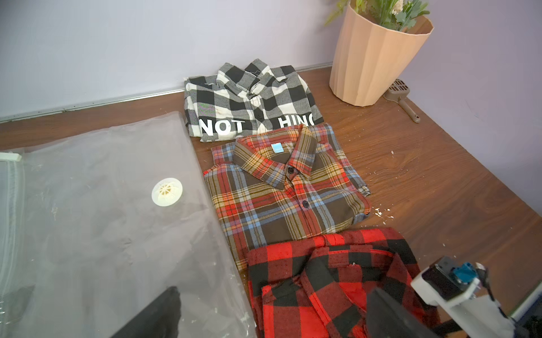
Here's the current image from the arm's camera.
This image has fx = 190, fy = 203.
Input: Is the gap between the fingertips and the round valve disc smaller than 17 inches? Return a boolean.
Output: True
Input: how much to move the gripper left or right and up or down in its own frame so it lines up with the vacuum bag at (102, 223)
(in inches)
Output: Left by 10.9 inches, down by 4.3 inches.
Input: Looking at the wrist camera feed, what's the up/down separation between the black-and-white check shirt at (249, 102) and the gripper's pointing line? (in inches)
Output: Up by 1.6 inches.
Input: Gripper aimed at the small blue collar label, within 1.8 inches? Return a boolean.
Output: True
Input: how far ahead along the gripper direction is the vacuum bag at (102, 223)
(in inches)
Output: 7.3 inches.
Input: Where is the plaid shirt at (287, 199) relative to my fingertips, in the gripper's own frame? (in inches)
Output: Right by 1.1 inches, down by 3.7 inches, forward by 8.9 inches.
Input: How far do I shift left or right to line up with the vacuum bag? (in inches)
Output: Left by 10.9 inches.
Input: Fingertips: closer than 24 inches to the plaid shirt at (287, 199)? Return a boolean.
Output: True
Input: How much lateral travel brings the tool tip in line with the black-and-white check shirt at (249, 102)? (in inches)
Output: Left by 2.0 inches.
